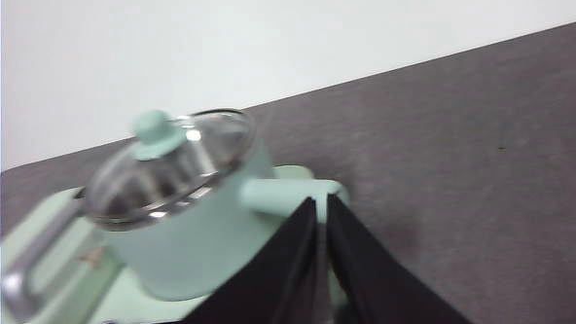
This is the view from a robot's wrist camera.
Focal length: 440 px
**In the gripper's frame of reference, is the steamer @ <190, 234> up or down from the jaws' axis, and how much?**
Down by 139 mm.

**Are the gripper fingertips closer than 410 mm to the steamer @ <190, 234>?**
Yes.

